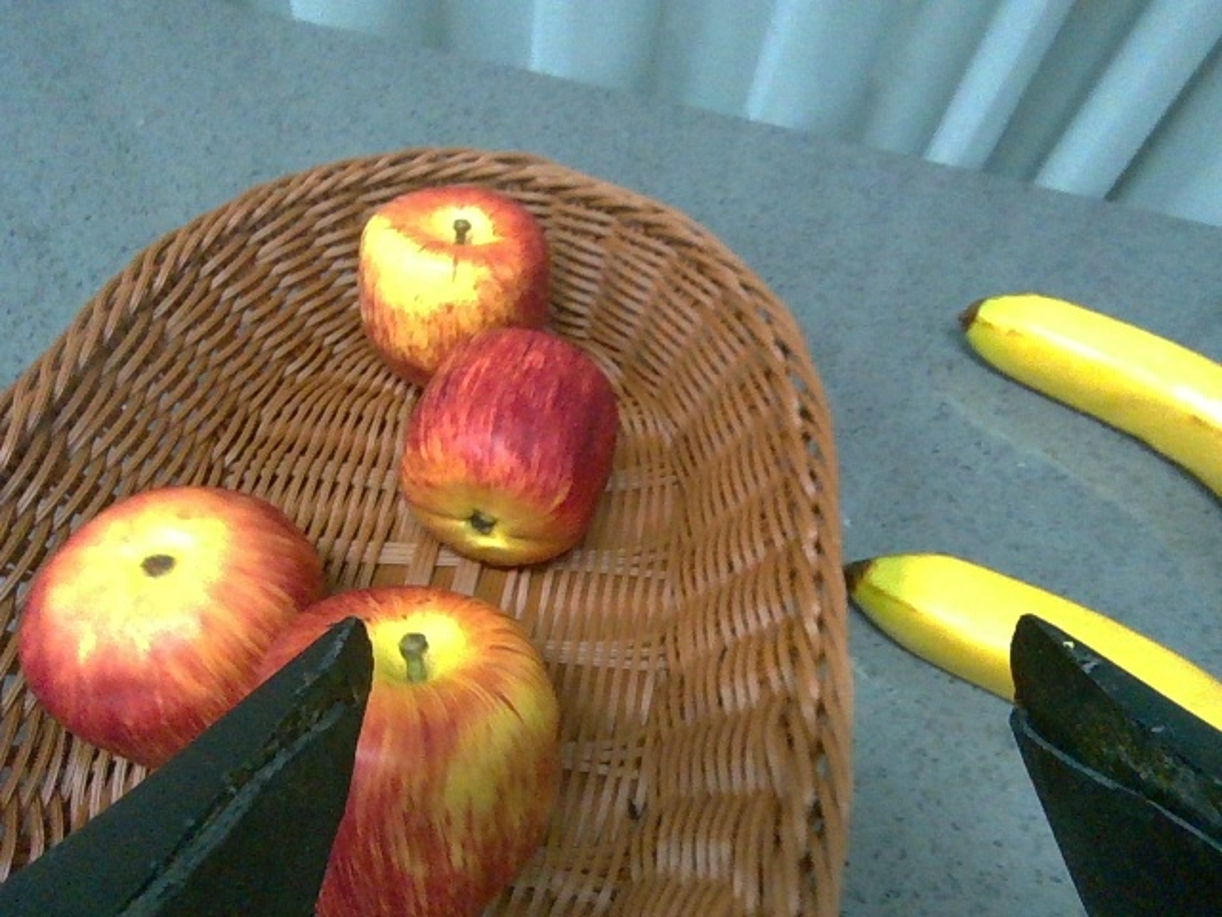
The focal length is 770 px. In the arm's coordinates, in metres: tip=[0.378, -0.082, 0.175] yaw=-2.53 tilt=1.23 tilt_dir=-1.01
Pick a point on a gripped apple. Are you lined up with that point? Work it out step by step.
Gripped apple: at (155, 612)
Spot straight below the gripper: (567, 873)
Error right in the picture ≈ -0.102 m
Error up in the picture ≈ 0.036 m
Picture right, in the arm's axes = (cos(yaw), sin(yaw)) = (cos(-2.53), sin(-2.53)) = (-0.819, -0.574)
Picture up, in the arm's axes = (-sin(yaw), cos(yaw)) = (0.574, -0.819)
Move = error right × picture right + error up × picture up = -0.102 × (-0.819, -0.574) + 0.036 × (0.574, -0.819) = (0.104, 0.029) m
Target = tip + move = (0.378, -0.082) + (0.104, 0.029) = (0.482, -0.053) m
Length of the move = √(0.104² + 0.029²) = 0.108 m
Lined up (within 0.02 m)? 0.108 ≥ 0.02, so no
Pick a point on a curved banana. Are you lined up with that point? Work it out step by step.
Curved banana: at (1114, 371)
Spot straight below the gripper: (567, 873)
Error right in the picture ≈ 0.233 m
Error up in the picture ≈ 0.202 m
Picture right, in the arm's axes = (cos(yaw), sin(yaw)) = (cos(-2.53), sin(-2.53)) = (-0.819, -0.574)
Picture up, in the arm's axes = (-sin(yaw), cos(yaw)) = (0.574, -0.819)
Move = error right × picture right + error up × picture up = 0.233 × (-0.819, -0.574) + 0.202 × (0.574, -0.819) = (-0.075, -0.299) m
Target = tip + move = (0.378, -0.082) + (-0.075, -0.299) = (0.303, -0.381) m
Length of the move = √((-0.075)² + (-0.299)²) = 0.308 m
Lined up (within 0.02 m)? 0.308 ≥ 0.02, so no
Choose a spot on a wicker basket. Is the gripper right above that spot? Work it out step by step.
Wicker basket: at (218, 363)
Spot straight below the gripper: (567, 873)
Error right in the picture ≈ -0.135 m
Error up in the picture ≈ 0.154 m
Picture right, in the arm's axes = (cos(yaw), sin(yaw)) = (cos(-2.53), sin(-2.53)) = (-0.819, -0.574)
Picture up, in the arm's axes = (-sin(yaw), cos(yaw)) = (0.574, -0.819)
Move = error right × picture right + error up × picture up = -0.135 × (-0.819, -0.574) + 0.154 × (0.574, -0.819) = (0.199, -0.049) m
Target = tip + move = (0.378, -0.082) + (0.199, -0.049) = (0.577, -0.131) m
Length of the move = √(0.199² + (-0.049)²) = 0.205 m
Lined up (within 0.02 m)? 0.205 ≥ 0.02, so no
